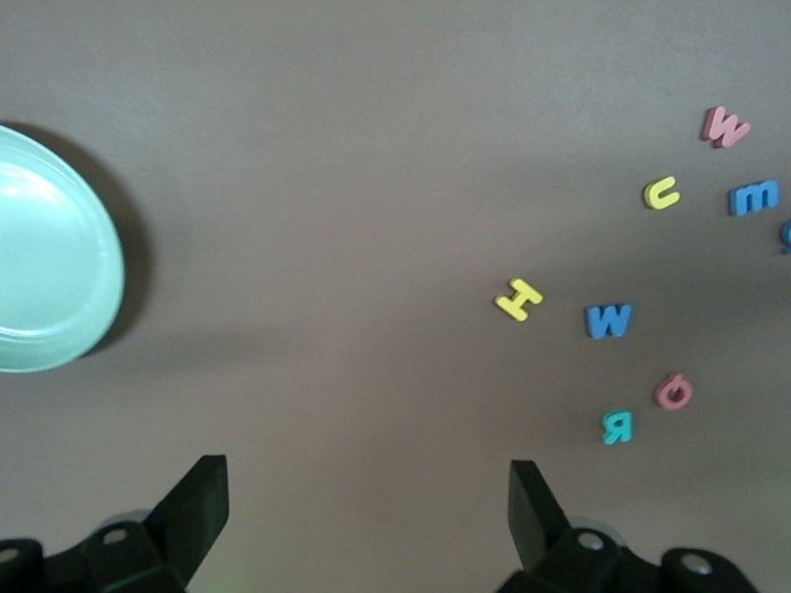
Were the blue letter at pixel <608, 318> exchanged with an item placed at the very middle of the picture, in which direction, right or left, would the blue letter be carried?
Left.
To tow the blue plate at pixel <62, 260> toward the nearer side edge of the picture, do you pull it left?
Yes.
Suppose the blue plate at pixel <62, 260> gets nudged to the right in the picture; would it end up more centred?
Yes.
